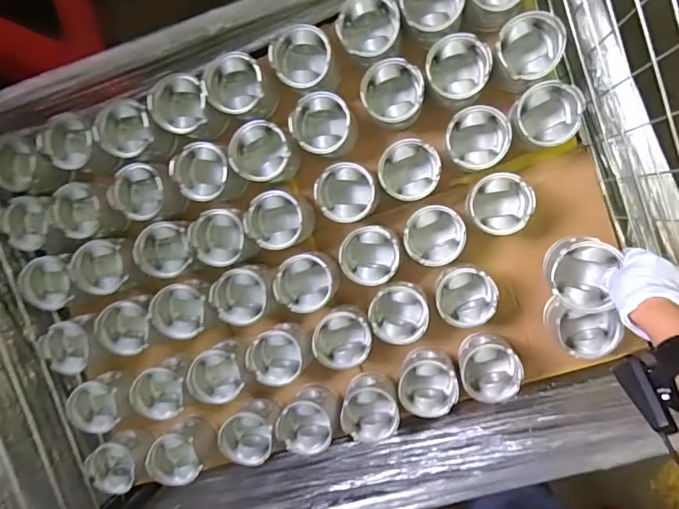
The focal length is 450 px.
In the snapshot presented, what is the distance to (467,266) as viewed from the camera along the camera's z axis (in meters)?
0.694

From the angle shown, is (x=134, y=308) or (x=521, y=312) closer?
(x=521, y=312)

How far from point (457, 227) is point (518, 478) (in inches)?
14.18

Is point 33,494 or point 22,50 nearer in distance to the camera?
point 33,494

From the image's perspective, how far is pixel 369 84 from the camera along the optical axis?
686 mm

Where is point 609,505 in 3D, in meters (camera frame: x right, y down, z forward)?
(0.631, 0.585, 1.017)

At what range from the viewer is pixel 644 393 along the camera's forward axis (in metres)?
0.409

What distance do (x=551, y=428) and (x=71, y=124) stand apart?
2.944 feet

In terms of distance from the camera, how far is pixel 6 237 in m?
0.798

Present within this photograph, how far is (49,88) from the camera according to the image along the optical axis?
695 millimetres

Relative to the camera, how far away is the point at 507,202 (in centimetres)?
68.8

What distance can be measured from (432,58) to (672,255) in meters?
0.426

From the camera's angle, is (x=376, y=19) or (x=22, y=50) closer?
(x=376, y=19)

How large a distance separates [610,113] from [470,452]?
511 mm

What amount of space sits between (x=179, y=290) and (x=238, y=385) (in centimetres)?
18.4

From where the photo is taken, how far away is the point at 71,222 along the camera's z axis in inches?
31.78

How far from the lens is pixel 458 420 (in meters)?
0.766

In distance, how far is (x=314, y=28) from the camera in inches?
26.67

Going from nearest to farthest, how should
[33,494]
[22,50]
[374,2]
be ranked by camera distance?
[374,2] < [33,494] < [22,50]

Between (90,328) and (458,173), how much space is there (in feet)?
2.185

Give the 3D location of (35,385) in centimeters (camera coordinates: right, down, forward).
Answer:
(-50.4, 21.9, 79.4)

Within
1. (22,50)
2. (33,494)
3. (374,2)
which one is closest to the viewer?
(374,2)

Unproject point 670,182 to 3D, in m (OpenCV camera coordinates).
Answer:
(0.403, -0.087, 0.525)
